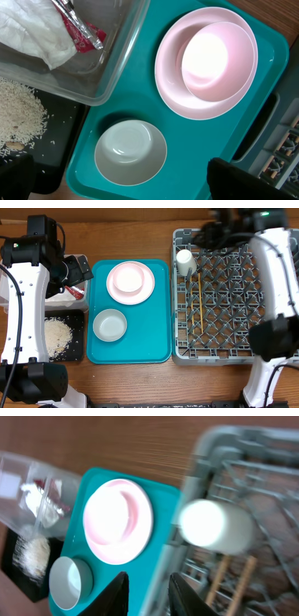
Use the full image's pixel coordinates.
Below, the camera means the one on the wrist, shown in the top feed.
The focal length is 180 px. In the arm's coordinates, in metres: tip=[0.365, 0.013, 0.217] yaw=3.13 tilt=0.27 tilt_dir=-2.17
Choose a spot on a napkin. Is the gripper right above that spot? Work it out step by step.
Napkin: pixel (16, 27)
Spot straight below the gripper: (102, 90)
Gap right in the picture ≈ -0.113 m
Gap up in the picture ≈ 0.093 m
Picture right, in the arm's axes = (cos(yaw), sin(yaw)) = (cos(3.13), sin(3.13)) = (-1.000, 0.012)
Picture up, in the arm's axes = (-sin(yaw), cos(yaw)) = (-0.012, -1.000)
Move = gap right · picture right + gap up · picture up = -0.113 · (-1.000, 0.012) + 0.093 · (-0.012, -1.000) = (0.112, -0.094) m
New position = tip + move = (0.365, 0.013) + (0.112, -0.094) = (0.477, -0.081) m
Distance to move = √(0.112² + (-0.094)²) = 0.146 m
Lined up (within 0.02 m)? 0.146 ≥ 0.02, so no
